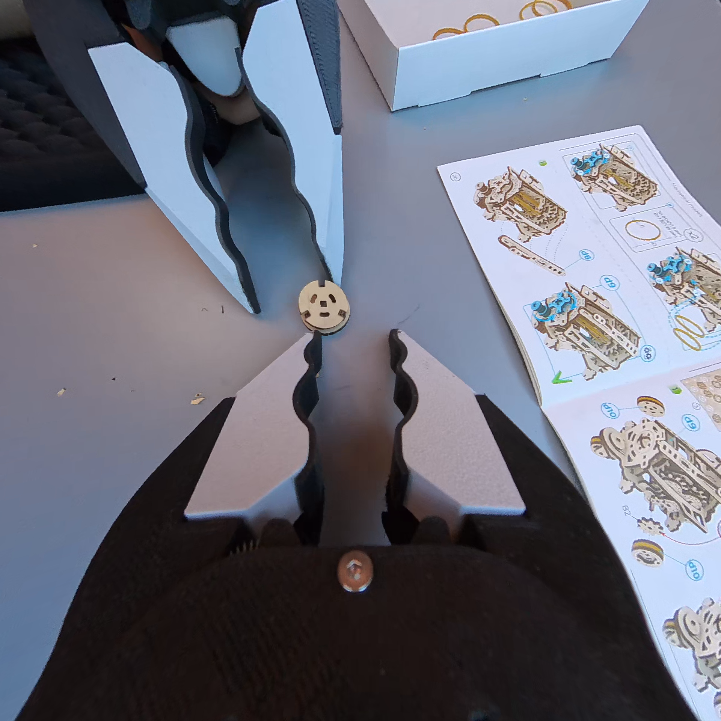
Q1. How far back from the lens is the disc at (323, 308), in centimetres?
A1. 15.2 centimetres

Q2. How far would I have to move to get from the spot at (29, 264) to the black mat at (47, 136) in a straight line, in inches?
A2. 2.7 inches

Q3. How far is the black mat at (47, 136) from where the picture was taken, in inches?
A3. 6.4 inches

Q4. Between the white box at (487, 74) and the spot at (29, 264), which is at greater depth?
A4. the white box at (487, 74)

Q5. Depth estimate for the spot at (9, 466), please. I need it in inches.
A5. 5.4 inches

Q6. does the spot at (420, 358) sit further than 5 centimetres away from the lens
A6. yes

